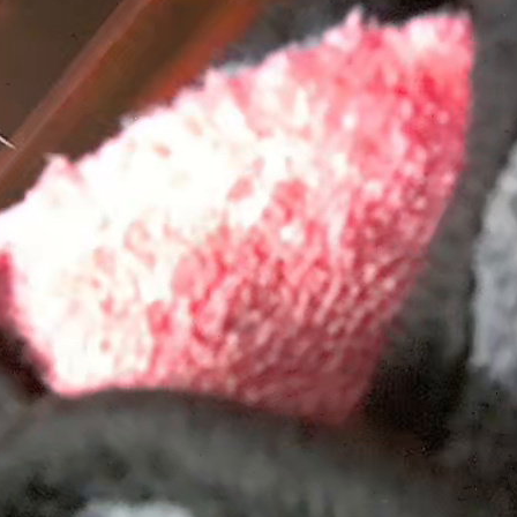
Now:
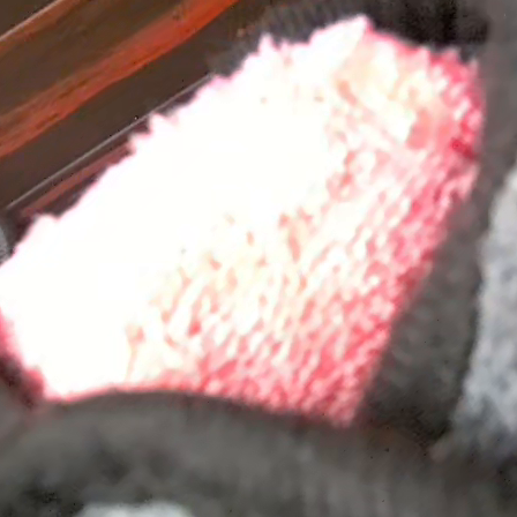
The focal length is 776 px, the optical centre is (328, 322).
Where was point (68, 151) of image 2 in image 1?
hidden
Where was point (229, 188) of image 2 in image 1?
moved
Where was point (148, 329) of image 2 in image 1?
moved
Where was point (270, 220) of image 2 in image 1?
moved
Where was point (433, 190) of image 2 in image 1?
moved
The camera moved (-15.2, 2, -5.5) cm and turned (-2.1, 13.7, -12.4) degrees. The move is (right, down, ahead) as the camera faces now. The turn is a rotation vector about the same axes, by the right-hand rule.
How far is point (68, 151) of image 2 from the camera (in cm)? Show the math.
Same point in image 1: hidden, so can't triangulate
Estimated depth: about 65.0 cm
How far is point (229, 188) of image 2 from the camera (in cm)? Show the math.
Same point in image 1: it moved, so can't triangulate
Estimated depth: about 6.4 cm
